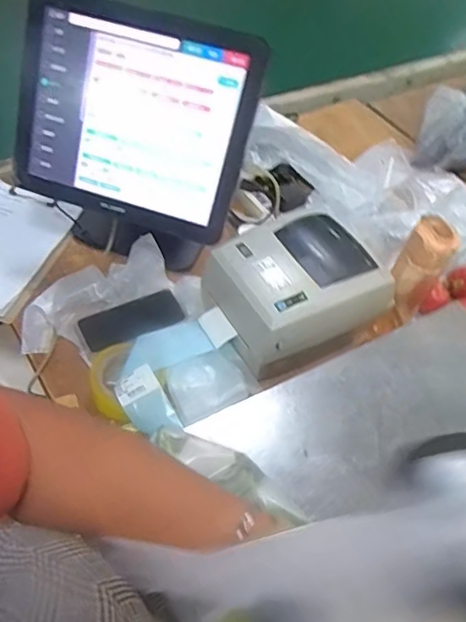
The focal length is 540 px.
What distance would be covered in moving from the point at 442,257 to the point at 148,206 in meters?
0.405

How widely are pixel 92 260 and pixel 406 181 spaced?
64.1cm

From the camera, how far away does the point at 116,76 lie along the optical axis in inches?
28.49

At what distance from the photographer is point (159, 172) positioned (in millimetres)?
777

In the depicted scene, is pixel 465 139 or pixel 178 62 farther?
pixel 465 139

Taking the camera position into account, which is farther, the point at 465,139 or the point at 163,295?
the point at 465,139

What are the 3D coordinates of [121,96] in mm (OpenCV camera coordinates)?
(-147, -272, 733)

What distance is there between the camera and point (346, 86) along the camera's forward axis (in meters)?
1.332

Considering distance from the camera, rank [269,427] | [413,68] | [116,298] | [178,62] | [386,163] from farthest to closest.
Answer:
[413,68] > [386,163] > [116,298] > [178,62] > [269,427]

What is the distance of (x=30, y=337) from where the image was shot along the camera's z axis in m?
0.751

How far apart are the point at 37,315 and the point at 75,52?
1.105 feet

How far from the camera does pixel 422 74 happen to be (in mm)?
1482

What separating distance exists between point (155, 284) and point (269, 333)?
0.741 ft

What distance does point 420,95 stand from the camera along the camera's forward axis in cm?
139.3

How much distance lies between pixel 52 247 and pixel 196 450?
1.717 feet

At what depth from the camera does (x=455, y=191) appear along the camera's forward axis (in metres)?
1.099

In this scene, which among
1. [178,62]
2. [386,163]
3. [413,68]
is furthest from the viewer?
[413,68]

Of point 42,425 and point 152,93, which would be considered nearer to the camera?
point 42,425

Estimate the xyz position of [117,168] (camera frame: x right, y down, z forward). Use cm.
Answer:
(-16.1, -19.0, 76.1)

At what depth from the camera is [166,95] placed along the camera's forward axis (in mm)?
744

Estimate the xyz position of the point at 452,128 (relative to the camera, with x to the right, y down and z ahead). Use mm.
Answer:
(434, -355, 1193)

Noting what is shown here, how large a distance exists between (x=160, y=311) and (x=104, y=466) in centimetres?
50.3

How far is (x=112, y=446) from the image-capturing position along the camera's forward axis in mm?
351
